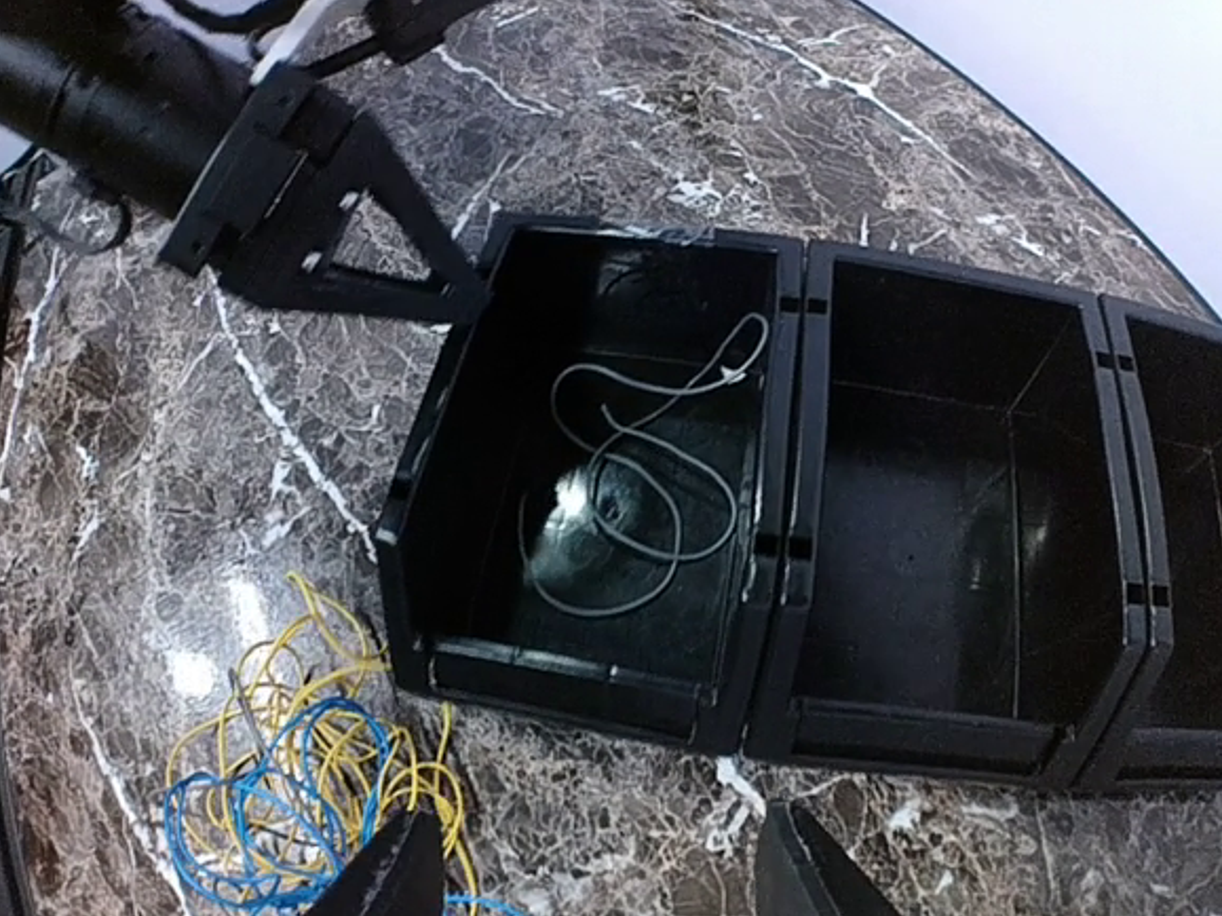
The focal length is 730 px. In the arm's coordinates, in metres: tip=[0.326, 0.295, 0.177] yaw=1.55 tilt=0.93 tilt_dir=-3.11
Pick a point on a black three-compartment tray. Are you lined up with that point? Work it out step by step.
Black three-compartment tray: pixel (961, 454)
Where the gripper would land if lowered vertically: (629, 835)
Gap right in the picture: about 0.146 m
Gap up in the picture: about 0.144 m
Picture right, in the arm's axes = (cos(yaw), sin(yaw)) = (cos(1.55), sin(1.55)) = (0.021, 1.000)
Picture up, in the arm's axes = (-sin(yaw), cos(yaw)) = (-1.000, 0.021)
Move = gap right * picture right + gap up * picture up = 0.146 * (0.021, 1.000) + 0.144 * (-1.000, 0.021) = (-0.141, 0.149) m
New position = tip + move = (0.326, 0.295) + (-0.141, 0.149) = (0.185, 0.444) m
Distance to move = sqrt((-0.141)^2 + 0.149^2) = 0.205 m
Lined up (within 0.02 m)? 0.205 >= 0.02, so no
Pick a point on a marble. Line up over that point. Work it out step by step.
Marble: pixel (201, 444)
Where the gripper would land if lowered vertically: (629, 835)
Gap right in the picture: about -0.216 m
Gap up in the picture: about 0.173 m
Picture right, in the arm's axes = (cos(yaw), sin(yaw)) = (cos(1.55), sin(1.55)) = (0.021, 1.000)
Picture up, in the arm's axes = (-sin(yaw), cos(yaw)) = (-1.000, 0.021)
Move = gap right * picture right + gap up * picture up = -0.216 * (0.021, 1.000) + 0.173 * (-1.000, 0.021) = (-0.178, -0.212) m
New position = tip + move = (0.326, 0.295) + (-0.178, -0.212) = (0.148, 0.083) m
Distance to move = sqrt((-0.178)^2 + (-0.212)^2) = 0.277 m
Lined up already (within 0.02 m)? 0.277 >= 0.02, so no
